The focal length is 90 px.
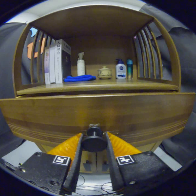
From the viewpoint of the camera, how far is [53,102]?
0.478ft

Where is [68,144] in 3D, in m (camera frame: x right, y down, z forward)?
(-0.041, 0.076, 0.101)

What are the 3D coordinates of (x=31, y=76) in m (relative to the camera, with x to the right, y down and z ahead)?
(-0.288, -0.109, 0.290)

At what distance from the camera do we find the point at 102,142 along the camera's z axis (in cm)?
10.9

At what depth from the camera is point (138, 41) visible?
40.6 centimetres

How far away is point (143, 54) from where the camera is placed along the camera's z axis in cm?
38.8

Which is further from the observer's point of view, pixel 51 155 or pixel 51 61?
pixel 51 61

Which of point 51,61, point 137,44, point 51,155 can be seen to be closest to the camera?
point 51,155

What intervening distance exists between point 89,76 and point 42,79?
9.78 inches

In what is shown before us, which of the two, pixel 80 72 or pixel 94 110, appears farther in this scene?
pixel 80 72

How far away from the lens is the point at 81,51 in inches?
19.15

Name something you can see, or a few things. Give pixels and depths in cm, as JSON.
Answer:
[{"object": "drawer", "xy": [96, 114], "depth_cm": 15.3}]

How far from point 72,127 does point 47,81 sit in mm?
356

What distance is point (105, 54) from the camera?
1.622 feet

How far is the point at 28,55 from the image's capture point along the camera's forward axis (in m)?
0.596

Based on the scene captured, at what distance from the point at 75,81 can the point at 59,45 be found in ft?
0.812

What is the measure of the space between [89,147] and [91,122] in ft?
0.187

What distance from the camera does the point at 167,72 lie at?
1.832 feet
